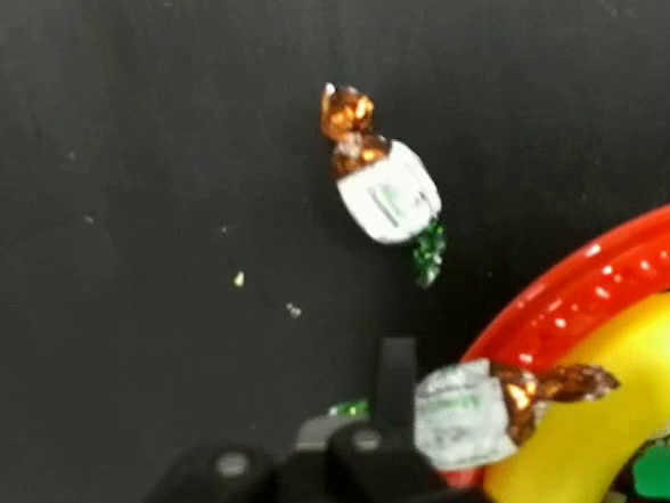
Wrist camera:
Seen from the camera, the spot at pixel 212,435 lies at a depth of 24.0 cm.
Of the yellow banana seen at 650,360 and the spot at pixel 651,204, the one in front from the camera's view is the yellow banana seen at 650,360.
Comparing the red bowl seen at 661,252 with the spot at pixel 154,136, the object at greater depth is the spot at pixel 154,136.
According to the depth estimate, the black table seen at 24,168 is 21.4 cm from the camera.
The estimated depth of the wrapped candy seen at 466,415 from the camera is 16.6 cm.
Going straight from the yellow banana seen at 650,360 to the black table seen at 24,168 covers 15.5 cm.
